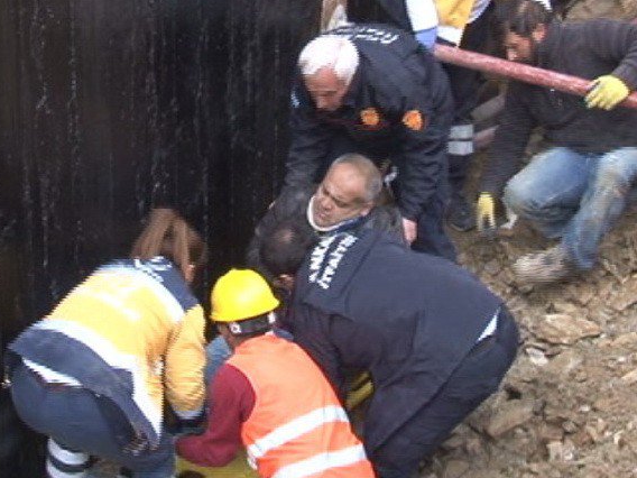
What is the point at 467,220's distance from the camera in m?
6.49

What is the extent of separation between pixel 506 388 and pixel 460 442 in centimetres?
36

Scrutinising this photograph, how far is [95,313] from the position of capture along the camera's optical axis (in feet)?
13.8

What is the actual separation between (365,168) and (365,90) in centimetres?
47

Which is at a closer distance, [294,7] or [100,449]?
[100,449]

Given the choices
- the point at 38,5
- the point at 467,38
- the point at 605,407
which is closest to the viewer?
the point at 38,5

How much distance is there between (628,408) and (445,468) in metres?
0.73

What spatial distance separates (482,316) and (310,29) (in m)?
2.00

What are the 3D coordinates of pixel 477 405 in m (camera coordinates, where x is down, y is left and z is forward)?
(0.55, -0.52, 4.55)

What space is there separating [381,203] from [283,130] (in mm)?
782

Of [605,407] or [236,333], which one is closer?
[236,333]

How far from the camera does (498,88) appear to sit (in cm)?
705

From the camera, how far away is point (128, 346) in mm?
4157

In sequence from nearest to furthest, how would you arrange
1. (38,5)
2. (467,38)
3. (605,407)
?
(38,5)
(605,407)
(467,38)

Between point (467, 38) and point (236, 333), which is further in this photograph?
point (467, 38)

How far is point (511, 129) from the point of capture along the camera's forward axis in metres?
6.09

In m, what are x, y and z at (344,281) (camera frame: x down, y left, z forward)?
(0.13, -0.08, 4.38)

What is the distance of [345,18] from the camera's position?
582cm

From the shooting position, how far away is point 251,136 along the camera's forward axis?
5.60 meters

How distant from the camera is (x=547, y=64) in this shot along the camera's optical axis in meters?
5.83

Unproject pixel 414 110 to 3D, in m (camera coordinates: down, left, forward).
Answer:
(-0.47, -0.35, 5.01)

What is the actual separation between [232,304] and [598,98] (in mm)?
1878

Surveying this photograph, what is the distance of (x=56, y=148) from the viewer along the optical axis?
14.6 ft
